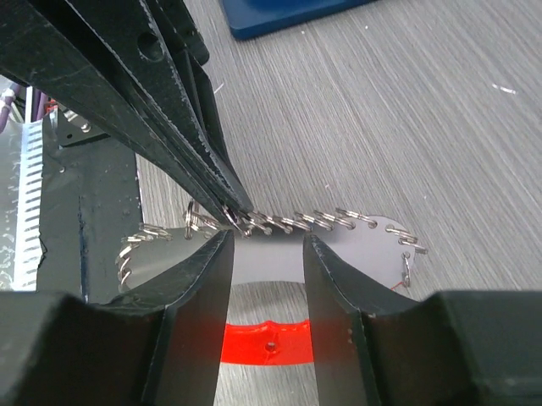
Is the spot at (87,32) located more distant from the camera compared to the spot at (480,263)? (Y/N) N
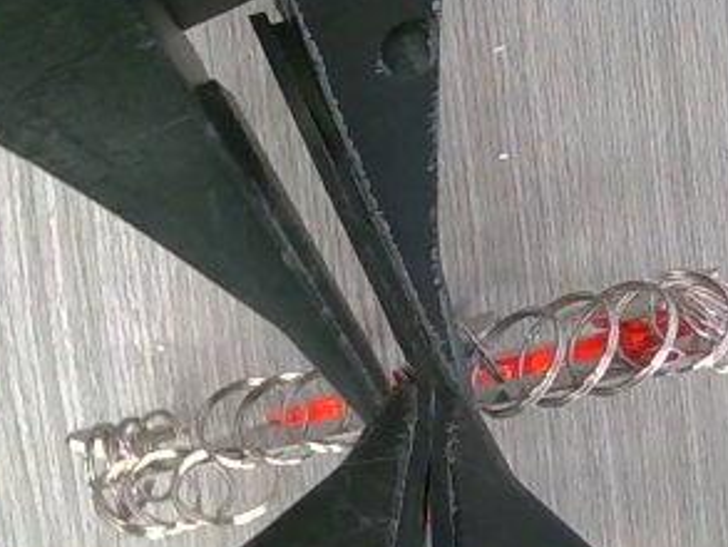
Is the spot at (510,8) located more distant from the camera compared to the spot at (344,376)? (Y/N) Y
